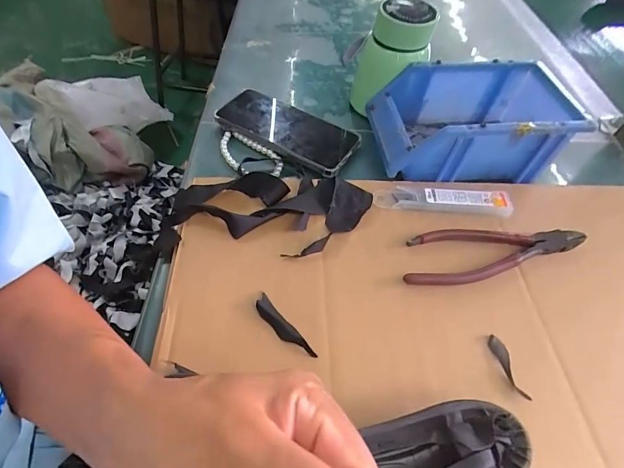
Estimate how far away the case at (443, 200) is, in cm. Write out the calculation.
Opposite edges: (373, 193), (512, 204)
True size parallel to the image plane ≈ 13.4 cm
Apparent size = √((512 - 373)² + (204 - 193)²) = 139 px
Focal length ≈ 370 px
Depth = focal length · true size / apparent size = 370 · 13.4 / 139 = 35.7 cm
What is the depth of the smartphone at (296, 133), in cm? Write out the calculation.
Opposite edges: (227, 103), (349, 158)
True size parallel to the image plane ≈ 15.6 cm
Apparent size = √((349 - 227)² + (158 - 103)²) = 134 px
Depth = focal length · true size / apparent size = 370 · 15.6 / 134 = 43.1 cm
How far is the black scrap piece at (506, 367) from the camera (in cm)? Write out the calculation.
Opposite edges: (490, 334), (530, 400)
True size parallel to the image plane ≈ 5.5 cm
Apparent size = √((530 - 490)² + (400 - 334)²) = 77 px
Depth = focal length · true size / apparent size = 370 · 5.5 / 77 = 26.4 cm
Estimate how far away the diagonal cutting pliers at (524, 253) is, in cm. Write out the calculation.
Opposite edges: (405, 242), (583, 242)
True size parallel to the image plane ≈ 15.6 cm
Apparent size = 583 - 405 = 178 px
Depth = focal length · true size / apparent size = 370 · 15.6 / 178 = 32.4 cm
